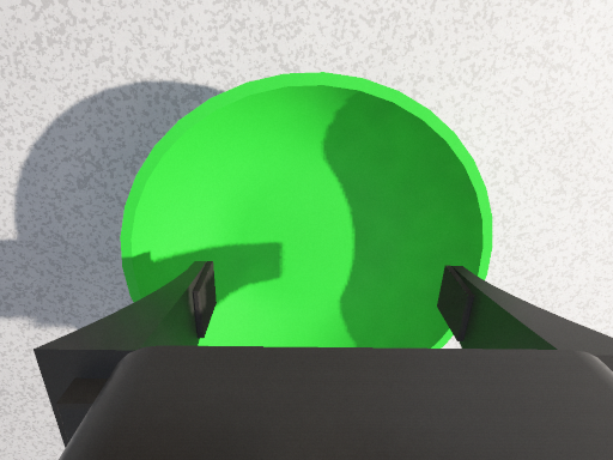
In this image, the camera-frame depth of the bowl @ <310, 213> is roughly 5 inches.
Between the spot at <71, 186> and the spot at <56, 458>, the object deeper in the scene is the spot at <56, 458>.
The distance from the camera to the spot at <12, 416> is 7 inches.
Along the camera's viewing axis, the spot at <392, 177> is 5 inches out.
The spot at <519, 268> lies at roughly 6 inches from the camera.
